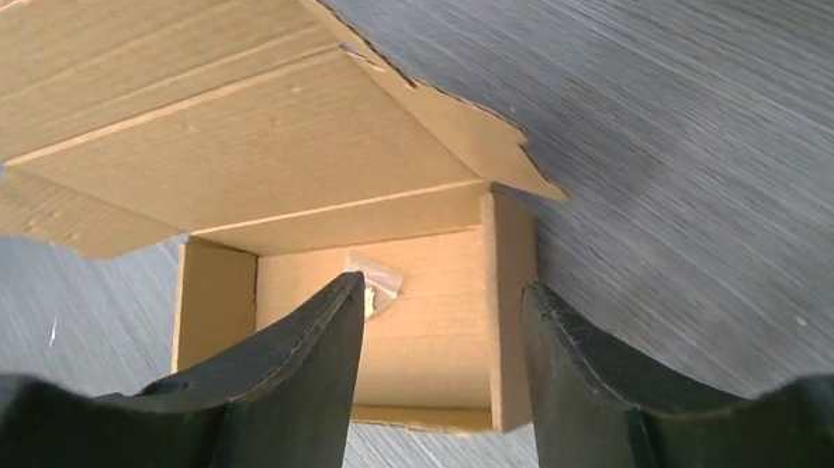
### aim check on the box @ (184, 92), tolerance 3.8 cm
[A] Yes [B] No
[B]

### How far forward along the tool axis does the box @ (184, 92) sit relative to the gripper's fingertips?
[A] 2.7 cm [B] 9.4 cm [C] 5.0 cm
[C]

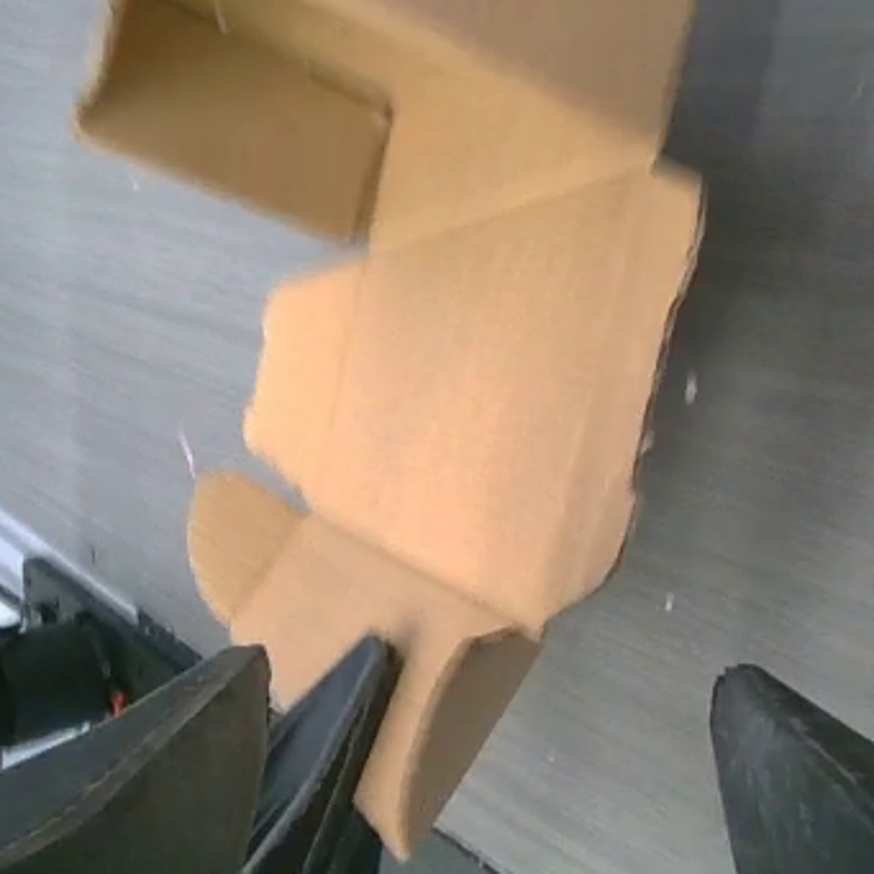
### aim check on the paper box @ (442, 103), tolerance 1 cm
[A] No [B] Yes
[A]

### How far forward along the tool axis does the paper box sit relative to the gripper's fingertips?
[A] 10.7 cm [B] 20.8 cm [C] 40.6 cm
[B]

